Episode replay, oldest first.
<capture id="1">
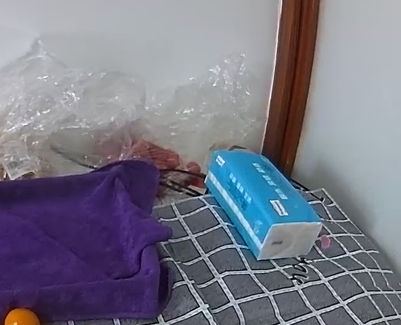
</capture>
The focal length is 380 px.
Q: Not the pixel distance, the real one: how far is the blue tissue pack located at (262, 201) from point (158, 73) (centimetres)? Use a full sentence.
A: Measured point to point, the blue tissue pack located at (262, 201) and point (158, 73) are 32.5 centimeters apart.
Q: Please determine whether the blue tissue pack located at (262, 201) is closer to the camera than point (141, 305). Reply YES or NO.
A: NO
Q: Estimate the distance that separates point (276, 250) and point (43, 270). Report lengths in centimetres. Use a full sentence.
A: The straight-line distance between point (276, 250) and point (43, 270) is 26.7 centimeters.
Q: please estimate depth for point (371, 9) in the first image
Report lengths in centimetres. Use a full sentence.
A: Looking through the camera, point (371, 9) in the first image is about 53.8 centimeters away.
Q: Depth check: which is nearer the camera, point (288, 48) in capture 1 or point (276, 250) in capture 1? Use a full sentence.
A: For point (288, 48) in capture 1 versus point (276, 250) in capture 1, closer to the camera is point (276, 250) in capture 1.
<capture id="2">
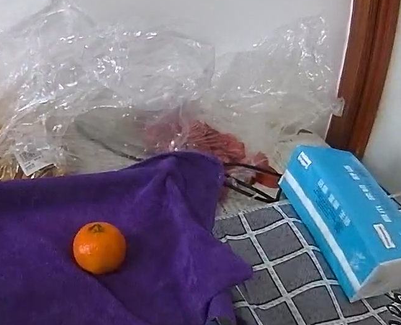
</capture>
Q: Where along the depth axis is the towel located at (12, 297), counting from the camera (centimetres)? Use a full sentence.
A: Relative to the camera, the towel located at (12, 297) sits at a depth of 26.1 centimeters.
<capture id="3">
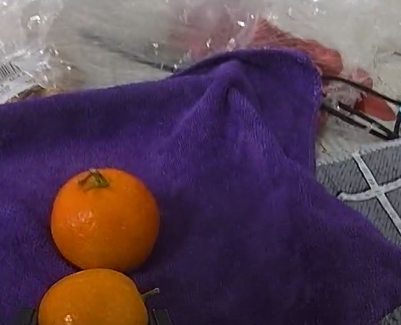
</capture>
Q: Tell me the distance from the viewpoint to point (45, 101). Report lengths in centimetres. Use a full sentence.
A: The depth at point (45, 101) is 20.0 centimeters.
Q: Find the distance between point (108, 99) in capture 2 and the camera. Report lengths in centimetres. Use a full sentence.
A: Point (108, 99) in capture 2 sits 36.5 centimeters from the camera.
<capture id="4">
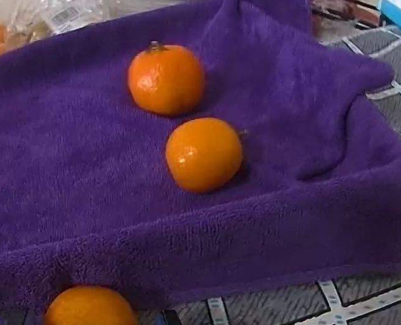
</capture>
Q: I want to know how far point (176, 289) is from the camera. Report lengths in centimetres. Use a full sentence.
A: In this image, the depth of point (176, 289) is roughly 12.8 centimeters.
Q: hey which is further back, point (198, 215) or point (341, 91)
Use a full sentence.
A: From the camera's viewpoint, the farther of point (198, 215) and point (341, 91) is point (341, 91).
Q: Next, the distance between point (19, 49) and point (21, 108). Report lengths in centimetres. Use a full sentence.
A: Measured point to point, point (19, 49) and point (21, 108) are 5.2 centimeters apart.
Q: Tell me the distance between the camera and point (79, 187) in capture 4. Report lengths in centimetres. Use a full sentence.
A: Point (79, 187) in capture 4 is at a depth of 18.3 centimeters.
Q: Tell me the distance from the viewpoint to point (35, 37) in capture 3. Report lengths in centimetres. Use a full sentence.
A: Measured from the camera, point (35, 37) in capture 3 is 21.4 centimeters away.
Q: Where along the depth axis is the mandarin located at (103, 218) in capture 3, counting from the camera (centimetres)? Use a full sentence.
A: The depth at the mandarin located at (103, 218) in capture 3 is 13.4 centimeters.
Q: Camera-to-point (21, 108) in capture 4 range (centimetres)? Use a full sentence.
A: The range from the camera to point (21, 108) in capture 4 is 25.2 centimeters.
